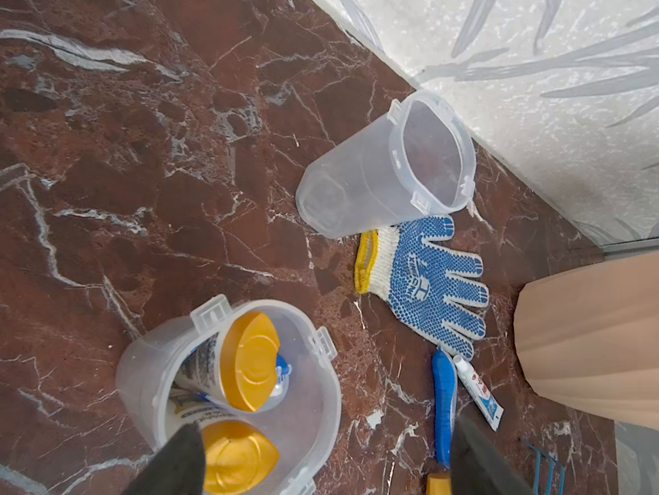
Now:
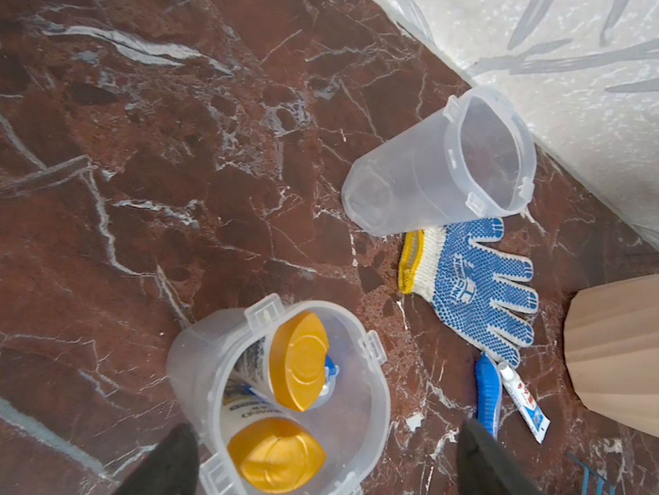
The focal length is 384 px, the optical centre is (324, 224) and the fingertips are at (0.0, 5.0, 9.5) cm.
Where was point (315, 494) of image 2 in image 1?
[268, 492]
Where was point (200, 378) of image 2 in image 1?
[149, 387]
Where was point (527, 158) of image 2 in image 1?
[468, 158]
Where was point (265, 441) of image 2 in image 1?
[216, 444]
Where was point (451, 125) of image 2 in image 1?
[395, 128]
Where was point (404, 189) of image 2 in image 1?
[355, 191]
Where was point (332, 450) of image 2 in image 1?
[286, 449]
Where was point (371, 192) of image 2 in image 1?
[325, 195]
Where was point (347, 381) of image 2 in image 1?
[300, 379]
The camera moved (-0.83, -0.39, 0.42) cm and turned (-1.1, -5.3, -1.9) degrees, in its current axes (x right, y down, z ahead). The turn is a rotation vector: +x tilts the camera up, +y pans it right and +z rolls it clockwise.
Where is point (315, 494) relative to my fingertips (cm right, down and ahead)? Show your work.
Same point in image 1: (268, 492)
Lens distortion: small
With the camera's turn undone = (268, 492) rotated by (1.1, 5.3, 1.9) degrees = (296, 477)
Shift in x = 296 - 315 = -19 px
Pixels from centre = 296 - 324 = -28 px
Depth = (focal length * move right - pixels from centre * move ahead) / shift = (384 * (-0.83) - (-28) * 0.42) / (-19) = (-318.72 - (-11.76)) / (-19) = -306.96 / (-19) = 16.2 cm
Right of the camera ≈ -0.4 cm
Down from the camera ≈ 10.7 cm
Offset = (right, down, depth) - fingertips = (-0.4, 10.7, 16.2) - (0.0, 5.0, 9.5) = (-0.4, 5.7, 6.7) cm
Would the fingertips close on that exact spot? no
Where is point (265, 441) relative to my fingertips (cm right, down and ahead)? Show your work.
Same point in image 1: (216, 444)
Lens distortion: small
With the camera's turn undone = (216, 444) rotated by (1.1, 5.3, 1.9) degrees = (248, 427)
Shift in x = 248 - 265 = -17 px
Pixels from centre = 248 - 324 = -76 px
Depth = (focal length * move right - pixels from centre * move ahead) / shift = (384 * (-0.83) - (-76) * 0.42) / (-17) = (-318.72 - (-31.92)) / (-17) = -286.8 / (-17) = 16.9 cm
Right of the camera ≈ -2.6 cm
Down from the camera ≈ 8.9 cm
Offset = (right, down, depth) - fingertips = (-2.6, 8.9, 16.9) - (0.0, 5.0, 9.5) = (-2.6, 3.9, 7.4) cm
Would the fingertips close on that exact spot? no
